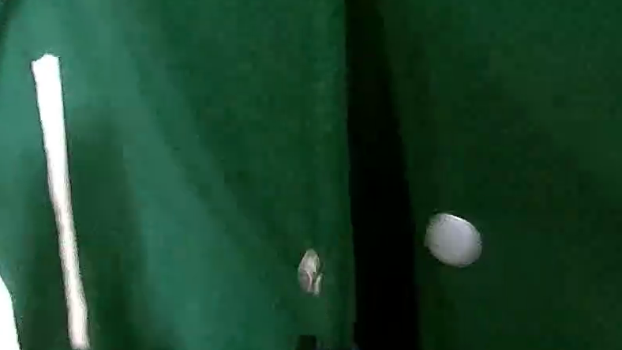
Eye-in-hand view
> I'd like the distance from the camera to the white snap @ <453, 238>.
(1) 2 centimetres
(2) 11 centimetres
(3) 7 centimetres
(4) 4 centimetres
2
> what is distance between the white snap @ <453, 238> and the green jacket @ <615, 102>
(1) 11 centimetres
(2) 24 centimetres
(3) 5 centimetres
3
